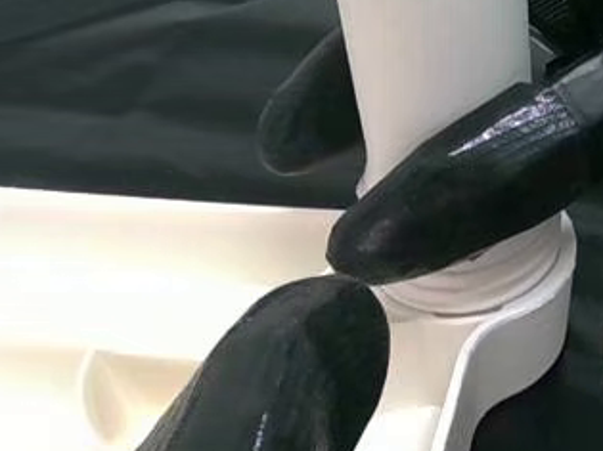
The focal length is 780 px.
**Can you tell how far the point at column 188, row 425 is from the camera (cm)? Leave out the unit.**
6.7

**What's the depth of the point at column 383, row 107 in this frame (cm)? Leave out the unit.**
16.4

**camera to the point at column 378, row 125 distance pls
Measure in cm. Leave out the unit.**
16.8

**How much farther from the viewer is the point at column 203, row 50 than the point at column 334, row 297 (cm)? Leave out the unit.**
28.2

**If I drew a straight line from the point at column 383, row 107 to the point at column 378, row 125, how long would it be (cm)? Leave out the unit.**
0.5

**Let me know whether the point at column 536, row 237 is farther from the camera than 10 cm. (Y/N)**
Y

